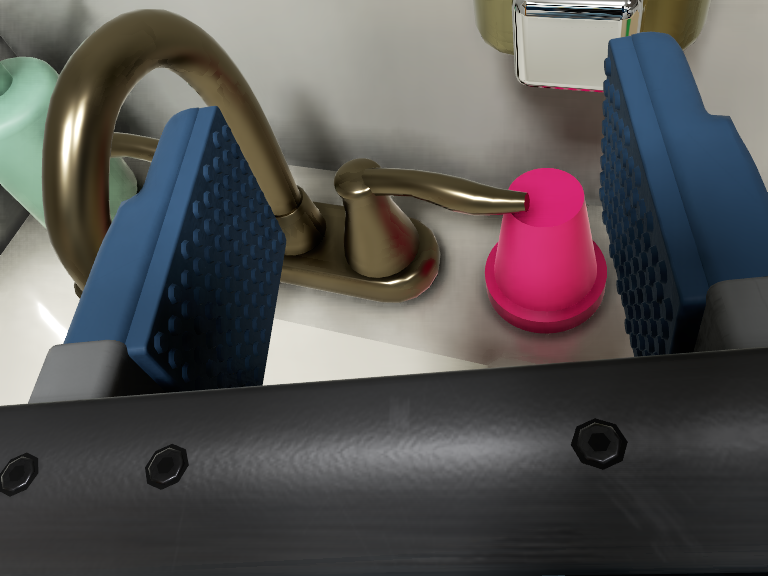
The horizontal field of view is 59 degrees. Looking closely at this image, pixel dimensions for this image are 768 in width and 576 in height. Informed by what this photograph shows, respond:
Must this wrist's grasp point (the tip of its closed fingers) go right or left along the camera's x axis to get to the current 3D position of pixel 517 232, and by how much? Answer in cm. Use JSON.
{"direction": "right", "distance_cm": 5.3}

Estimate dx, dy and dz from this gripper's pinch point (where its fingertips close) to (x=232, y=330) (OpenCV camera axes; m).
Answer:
(-0.033, 0.033, -0.012)

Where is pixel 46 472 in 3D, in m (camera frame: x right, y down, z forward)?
(-0.036, 0.020, 0.073)

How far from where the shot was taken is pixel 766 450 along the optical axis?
5.8 centimetres

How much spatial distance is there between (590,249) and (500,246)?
0.04 m

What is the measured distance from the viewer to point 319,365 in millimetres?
394

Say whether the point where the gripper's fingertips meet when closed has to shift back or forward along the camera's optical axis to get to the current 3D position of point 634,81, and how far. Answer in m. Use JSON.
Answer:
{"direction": "back", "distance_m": 0.029}

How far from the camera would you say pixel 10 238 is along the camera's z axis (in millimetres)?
470

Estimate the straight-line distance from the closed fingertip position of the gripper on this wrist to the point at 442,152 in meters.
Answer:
0.27

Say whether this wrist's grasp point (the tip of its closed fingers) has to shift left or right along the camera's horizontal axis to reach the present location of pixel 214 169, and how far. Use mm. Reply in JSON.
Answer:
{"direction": "left", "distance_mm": 36}

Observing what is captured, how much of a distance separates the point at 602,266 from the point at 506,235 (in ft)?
0.21

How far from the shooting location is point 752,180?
0.08 meters

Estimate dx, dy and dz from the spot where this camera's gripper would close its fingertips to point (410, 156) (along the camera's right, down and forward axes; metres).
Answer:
(0.009, -0.053, 0.273)

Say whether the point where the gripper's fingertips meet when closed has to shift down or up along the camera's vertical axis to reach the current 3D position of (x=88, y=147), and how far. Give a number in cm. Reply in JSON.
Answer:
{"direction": "up", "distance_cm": 2.0}

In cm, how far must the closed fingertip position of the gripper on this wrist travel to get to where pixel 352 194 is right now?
18.9

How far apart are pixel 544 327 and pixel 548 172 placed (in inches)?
3.14

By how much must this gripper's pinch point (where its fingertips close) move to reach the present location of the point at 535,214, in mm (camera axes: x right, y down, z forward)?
(60, -7, 169)

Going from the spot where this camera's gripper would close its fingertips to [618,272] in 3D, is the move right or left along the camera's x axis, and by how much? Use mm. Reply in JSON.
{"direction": "right", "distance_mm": 34}

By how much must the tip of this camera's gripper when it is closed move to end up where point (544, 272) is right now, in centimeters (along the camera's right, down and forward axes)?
(6.8, 1.8, 18.6)

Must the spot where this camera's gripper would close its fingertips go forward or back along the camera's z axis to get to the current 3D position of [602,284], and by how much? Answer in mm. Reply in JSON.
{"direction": "forward", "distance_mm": 211}
